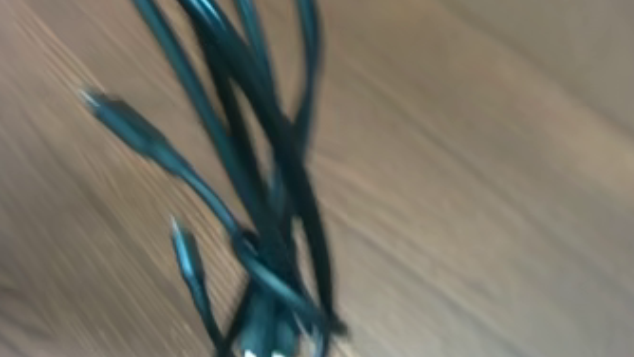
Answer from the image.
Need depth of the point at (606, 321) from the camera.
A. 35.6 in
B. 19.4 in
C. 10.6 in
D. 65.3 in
B. 19.4 in

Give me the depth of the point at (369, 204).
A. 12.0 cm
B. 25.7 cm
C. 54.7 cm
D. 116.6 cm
C. 54.7 cm

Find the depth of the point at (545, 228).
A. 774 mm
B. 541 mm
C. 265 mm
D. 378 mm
B. 541 mm

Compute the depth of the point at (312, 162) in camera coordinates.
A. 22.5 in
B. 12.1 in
A. 22.5 in

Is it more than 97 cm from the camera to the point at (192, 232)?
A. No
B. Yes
A. No

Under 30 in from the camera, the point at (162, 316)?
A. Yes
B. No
A. Yes

